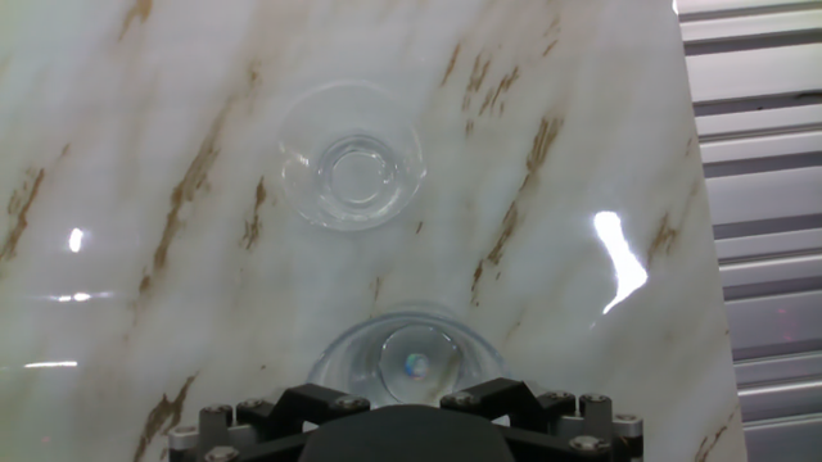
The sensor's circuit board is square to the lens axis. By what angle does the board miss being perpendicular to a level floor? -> Roughly 88°
